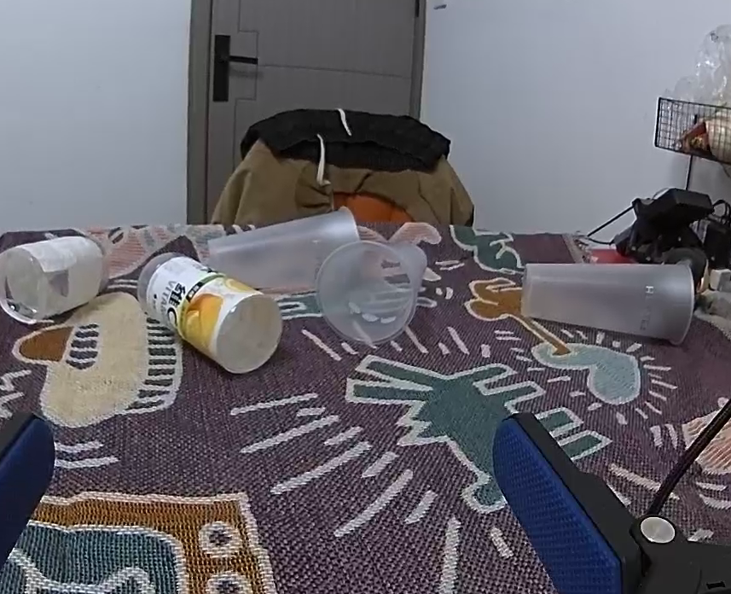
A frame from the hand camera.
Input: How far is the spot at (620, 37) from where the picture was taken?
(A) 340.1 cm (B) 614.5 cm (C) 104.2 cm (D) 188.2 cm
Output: C
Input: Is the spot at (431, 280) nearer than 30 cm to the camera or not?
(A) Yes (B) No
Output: B
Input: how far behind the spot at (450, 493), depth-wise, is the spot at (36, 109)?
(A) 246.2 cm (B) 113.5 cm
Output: B
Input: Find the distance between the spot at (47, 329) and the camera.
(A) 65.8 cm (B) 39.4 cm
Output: B
